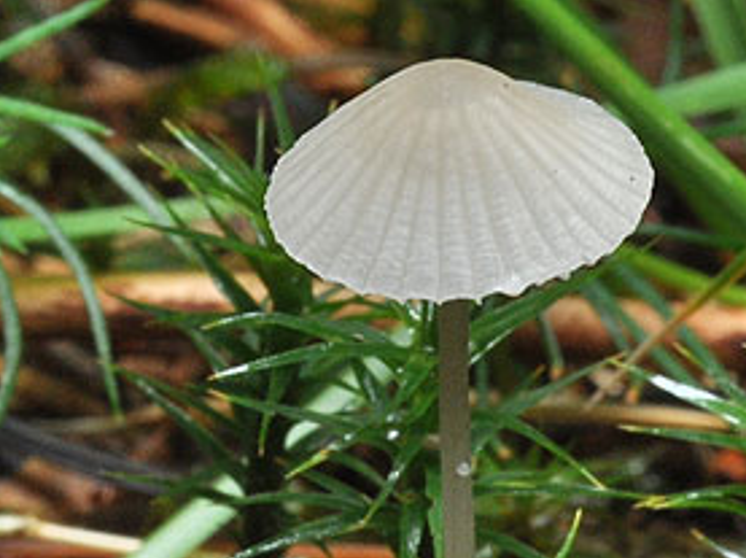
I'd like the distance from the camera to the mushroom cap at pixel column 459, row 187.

0.119 m.

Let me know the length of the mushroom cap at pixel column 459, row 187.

0.015 m.

